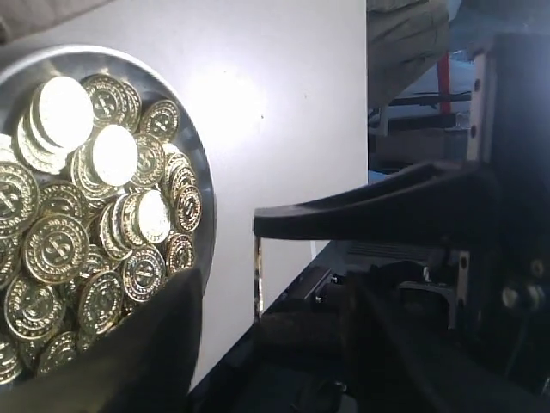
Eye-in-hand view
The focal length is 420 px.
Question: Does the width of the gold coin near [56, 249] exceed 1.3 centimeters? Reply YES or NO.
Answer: YES

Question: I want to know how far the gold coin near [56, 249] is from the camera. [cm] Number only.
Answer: 21.2

